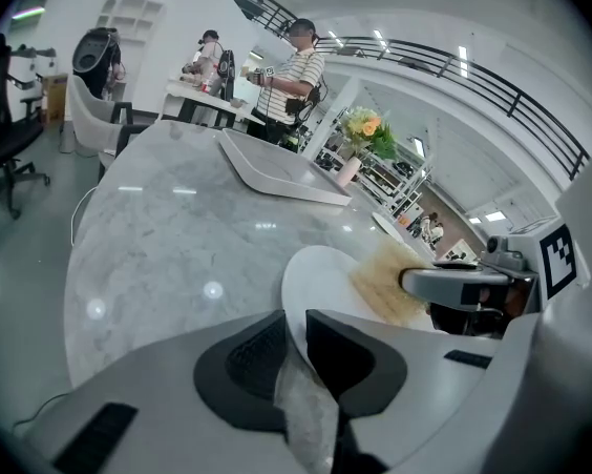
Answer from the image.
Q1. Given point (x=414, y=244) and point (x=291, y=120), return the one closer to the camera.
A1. point (x=414, y=244)

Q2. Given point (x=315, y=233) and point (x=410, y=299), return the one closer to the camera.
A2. point (x=410, y=299)

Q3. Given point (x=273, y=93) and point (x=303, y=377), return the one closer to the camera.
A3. point (x=303, y=377)

